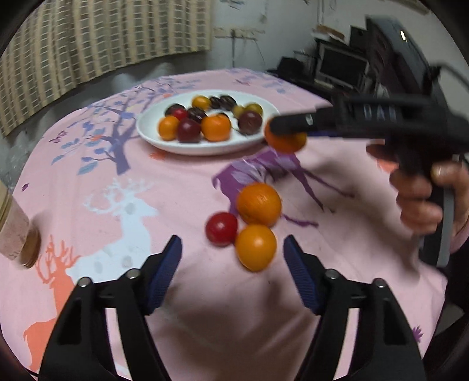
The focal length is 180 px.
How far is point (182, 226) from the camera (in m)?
0.177
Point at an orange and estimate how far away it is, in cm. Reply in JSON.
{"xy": [258, 202], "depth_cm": 15.4}
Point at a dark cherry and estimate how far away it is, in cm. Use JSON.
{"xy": [188, 129], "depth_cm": 23.7}
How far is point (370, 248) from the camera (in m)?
0.153
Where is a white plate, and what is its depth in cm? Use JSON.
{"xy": [149, 119], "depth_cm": 29.5}
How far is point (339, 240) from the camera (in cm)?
16.5
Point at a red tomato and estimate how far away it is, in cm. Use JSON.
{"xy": [222, 225], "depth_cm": 15.2}
